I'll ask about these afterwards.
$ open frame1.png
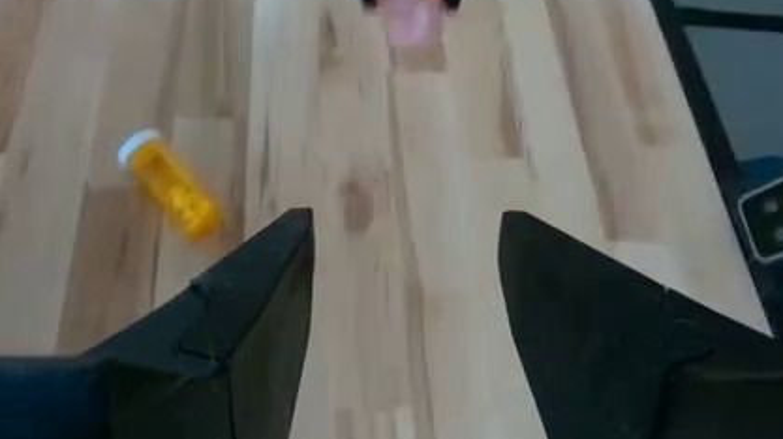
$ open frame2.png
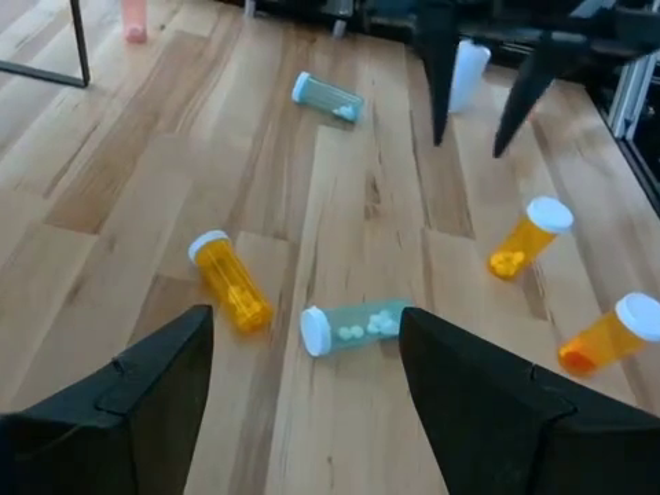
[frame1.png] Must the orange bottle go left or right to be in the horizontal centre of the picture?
right
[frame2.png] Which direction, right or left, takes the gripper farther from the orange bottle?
right
